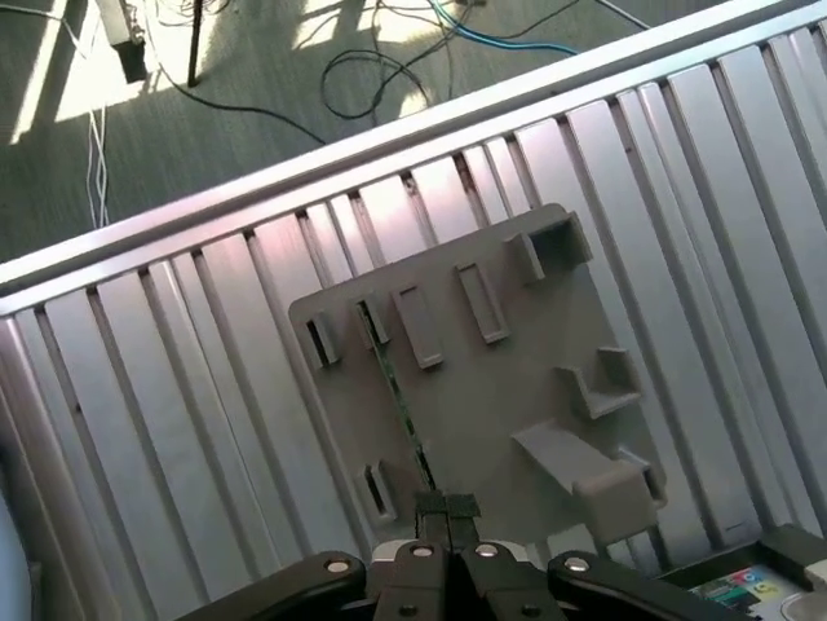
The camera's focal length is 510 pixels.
(1) How wide is the grey holder @ (495, 337) from the gripper's point of view? I need it in cm. Answer in JSON.
Solution: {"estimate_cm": 20.0}
(2) What's the depth to the grey holder @ (495, 337)? I need it in cm. Answer in JSON.
Solution: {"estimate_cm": 34.4}
